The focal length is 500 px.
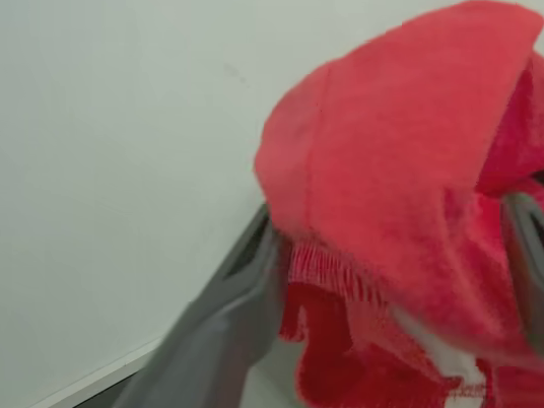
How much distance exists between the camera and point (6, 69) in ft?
1.647

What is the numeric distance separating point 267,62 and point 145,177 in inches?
8.22

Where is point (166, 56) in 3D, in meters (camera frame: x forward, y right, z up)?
(0.581, -0.115, 0.166)

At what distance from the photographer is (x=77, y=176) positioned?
1.911ft

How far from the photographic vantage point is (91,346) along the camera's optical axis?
0.684m

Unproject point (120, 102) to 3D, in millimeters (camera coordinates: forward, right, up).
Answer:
(574, -160, 111)

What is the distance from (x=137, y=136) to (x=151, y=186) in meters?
0.067

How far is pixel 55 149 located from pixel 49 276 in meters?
0.147

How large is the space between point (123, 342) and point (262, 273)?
66.9 centimetres

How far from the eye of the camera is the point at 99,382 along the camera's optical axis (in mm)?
710

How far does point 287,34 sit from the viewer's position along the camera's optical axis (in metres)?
0.656

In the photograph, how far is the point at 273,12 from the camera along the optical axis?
2.067 ft

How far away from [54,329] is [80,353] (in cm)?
5.5

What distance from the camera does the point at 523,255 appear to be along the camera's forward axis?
0.082 metres

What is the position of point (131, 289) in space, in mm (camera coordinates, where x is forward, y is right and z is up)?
(683, -171, -107)

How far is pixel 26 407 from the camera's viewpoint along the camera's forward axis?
666 millimetres

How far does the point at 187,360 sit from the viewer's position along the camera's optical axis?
0.076 m
